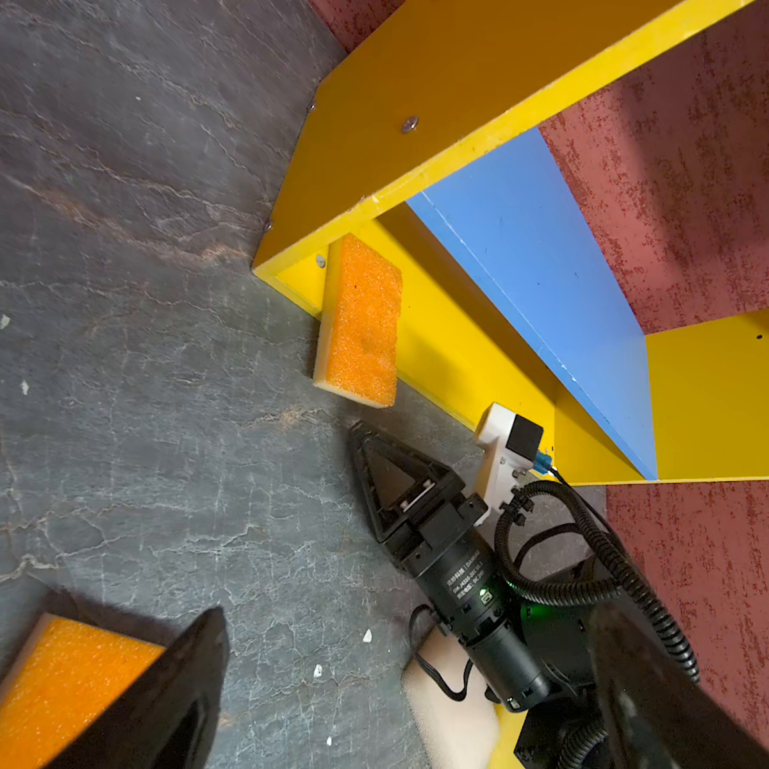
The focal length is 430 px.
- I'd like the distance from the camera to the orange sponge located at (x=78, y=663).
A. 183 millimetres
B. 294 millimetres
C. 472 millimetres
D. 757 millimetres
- A.
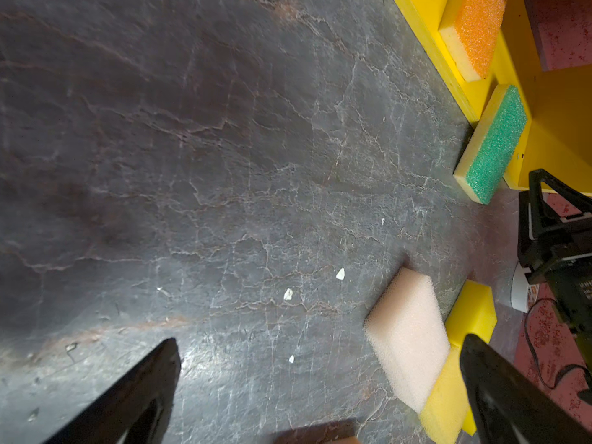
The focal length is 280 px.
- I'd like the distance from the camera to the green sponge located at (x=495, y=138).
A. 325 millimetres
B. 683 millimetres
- A.
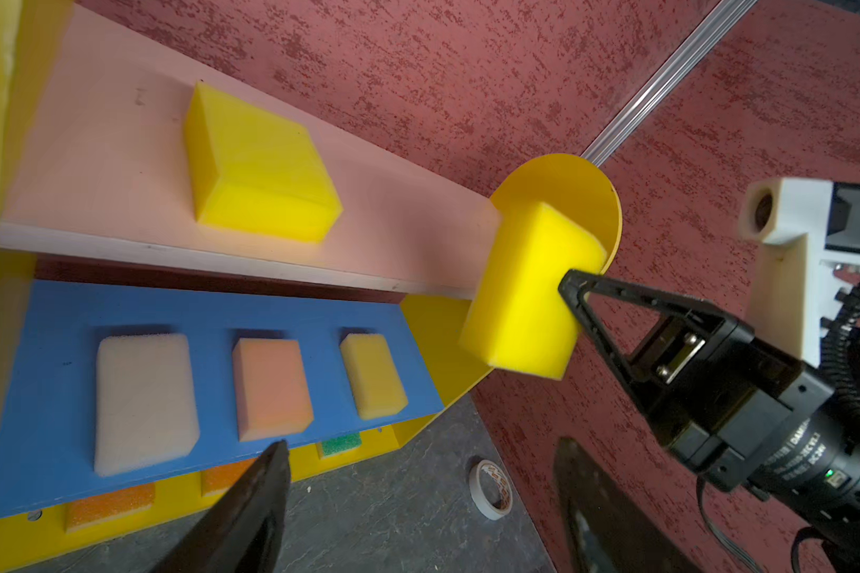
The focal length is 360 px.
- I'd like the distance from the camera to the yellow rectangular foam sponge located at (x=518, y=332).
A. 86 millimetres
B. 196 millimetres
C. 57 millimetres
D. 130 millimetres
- B.
